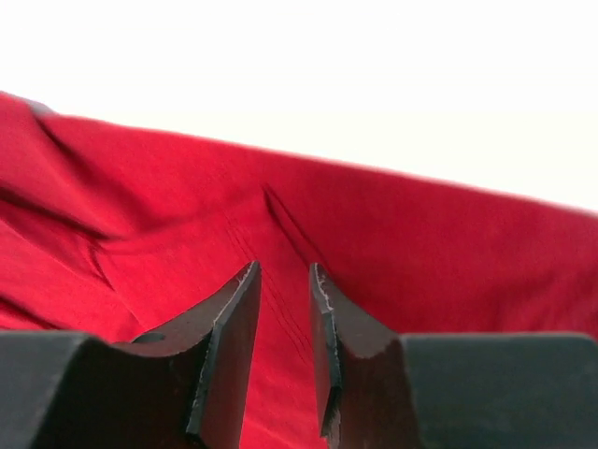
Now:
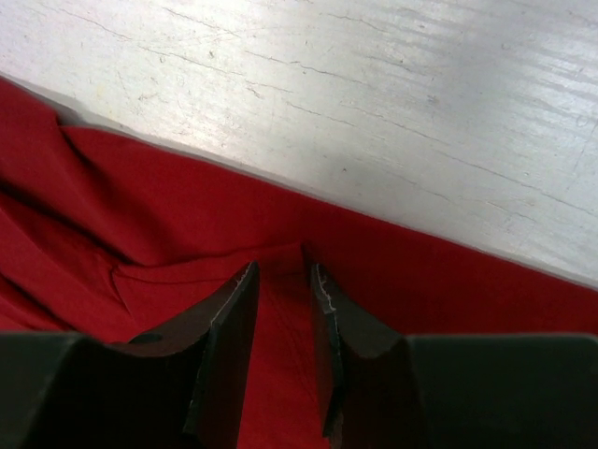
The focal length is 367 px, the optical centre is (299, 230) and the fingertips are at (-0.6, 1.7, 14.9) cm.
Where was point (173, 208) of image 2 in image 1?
[149, 179]
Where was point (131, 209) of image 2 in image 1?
[109, 186]
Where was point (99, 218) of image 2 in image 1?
[79, 199]
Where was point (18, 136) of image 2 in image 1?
out of view
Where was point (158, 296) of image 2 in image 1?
[140, 267]
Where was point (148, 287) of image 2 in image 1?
[129, 260]
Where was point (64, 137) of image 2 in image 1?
[41, 127]
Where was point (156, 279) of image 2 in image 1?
[137, 251]
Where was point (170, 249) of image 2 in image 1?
[145, 217]
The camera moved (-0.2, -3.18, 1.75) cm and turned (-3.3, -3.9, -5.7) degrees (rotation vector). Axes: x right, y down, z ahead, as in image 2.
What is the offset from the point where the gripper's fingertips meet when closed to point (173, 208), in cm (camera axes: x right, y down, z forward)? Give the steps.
Same point in image 1: (149, 179)
Lens distortion: small
Without the rotation = (149, 179) rotated by (3.3, 3.9, 5.7) degrees = (183, 146)
Disparity in y = 146 − 208 = -62 px
Pixels from centre = 146 − 230 = -84 px
Depth = (focal length × move down − pixels from centre × move ahead) / disparity = (367 × (-3.18) − (-84) × 1.75) / (-62) = (-1167.06 − (-147)) / (-62) = -1020.06 / (-62) = 16.5 cm
Right of the camera = (x − centre x) × depth / focal length = (173 − 299) × 16.5 / 367 = -5.7 cm
Down from the camera = (y − centre y) × depth / focal length = (208 − 230) × 16.5 / 367 = -1.0 cm
From the fingertips = (right, down, depth) − fingertips = (-5.7, -1.0, 16.5) − (-0.6, 1.7, 14.9) = (-5.1, -2.7, 1.6) cm
Between the fingers? no
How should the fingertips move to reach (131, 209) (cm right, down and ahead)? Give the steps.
Same point in image 1: (109, 186)
Lens distortion: small
Without the rotation = (109, 186) rotated by (3.3, 3.9, 5.7) degrees = (144, 149)
Disparity in y = 149 − 209 = -60 px
Pixels from centre = 149 − 230 = -81 px
Depth = (focal length × move down − pixels from centre × move ahead) / disparity = (367 × (-3.18) − (-81) × 1.75) / (-60) = (-1167.06 − (-141.75)) / (-60) = -1025.31 / (-60) = 17.1 cm
Right of the camera = (x − centre x) × depth / focal length = (131 − 299) × 17.1 / 367 = -7.8 cm
Down from the camera = (y − centre y) × depth / focal length = (209 − 230) × 17.1 / 367 = -1.0 cm
From the fingertips = (right, down, depth) − fingertips = (-7.8, -1.0, 17.1) − (-0.6, 1.7, 14.9) = (-7.2, -2.7, 2.2) cm
Between the fingers? no
